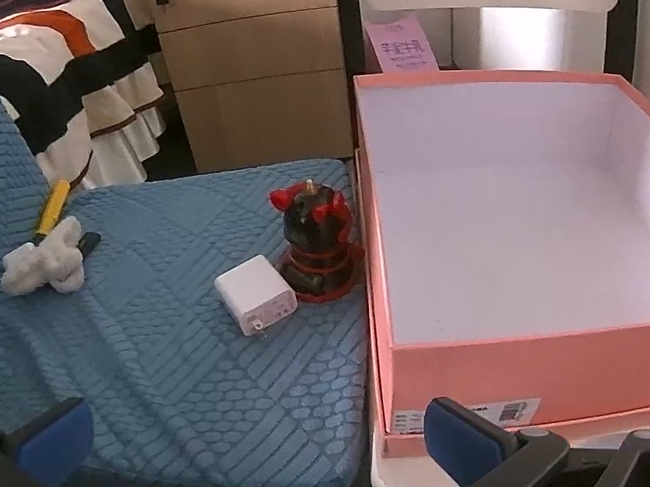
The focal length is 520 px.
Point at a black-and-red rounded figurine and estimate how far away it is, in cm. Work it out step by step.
Location: (314, 253)
Edge pixels: (308, 180), (324, 301)
Apparent size = √((324 − 308)² + (301 − 180)²) = 122 px
Physical size ≈ 10.4 cm
Distance from the camera = focal length × physical size ÷ apparent size = 520 × 10.4 ÷ 122 = 44.3 cm
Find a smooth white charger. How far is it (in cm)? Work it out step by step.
Location: (257, 293)
Edge pixels: (239, 264), (274, 323)
Apparent size = √((274 − 239)² + (323 − 264)²) = 69 px
Physical size ≈ 6.1 cm
Distance from the camera = focal length × physical size ÷ apparent size = 520 × 6.1 ÷ 69 = 46.0 cm
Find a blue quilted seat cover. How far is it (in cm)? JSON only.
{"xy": [195, 350], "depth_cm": 42.8}
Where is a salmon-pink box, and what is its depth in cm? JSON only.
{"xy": [557, 350], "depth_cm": 23.8}
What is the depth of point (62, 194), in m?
0.623
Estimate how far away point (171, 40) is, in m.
1.023
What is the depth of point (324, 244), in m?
0.418
